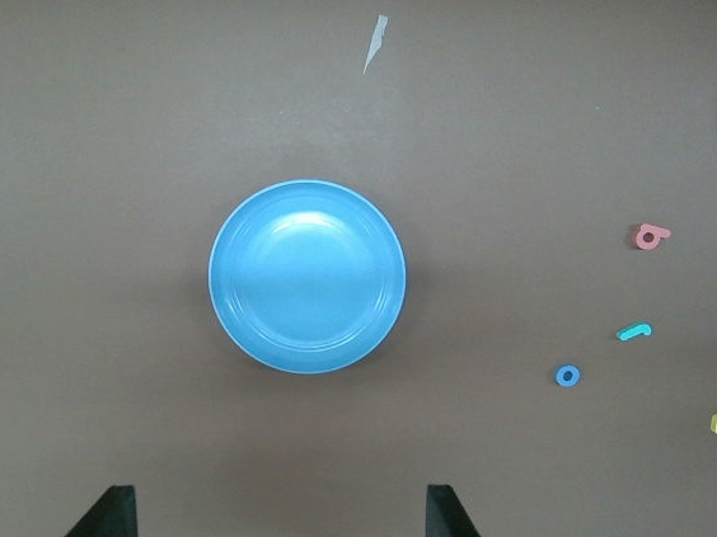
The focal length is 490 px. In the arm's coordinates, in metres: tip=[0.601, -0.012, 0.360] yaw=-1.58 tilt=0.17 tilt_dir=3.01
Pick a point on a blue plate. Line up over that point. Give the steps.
Blue plate: pixel (308, 269)
Spot straight below the gripper: (311, 281)
Offset right in the picture ≈ -0.002 m
Offset up in the picture ≈ 0.013 m
Picture right, in the arm's axes = (cos(yaw), sin(yaw)) = (cos(-1.58), sin(-1.58)) = (-0.009, -1.000)
Picture up, in the arm's axes = (-sin(yaw), cos(yaw)) = (1.000, -0.009)
Move = offset right · picture right + offset up · picture up = -0.002 · (-0.009, -1.000) + 0.013 · (1.000, -0.009) = (0.013, 0.002) m
New position = tip + move = (0.601, -0.012) + (0.013, 0.002) = (0.614, -0.010) m
Length of the move = √(0.013² + 0.002²) = 0.013 m
Lined up before the move (within 0.02 m)? 0.013 < 0.02, so yes
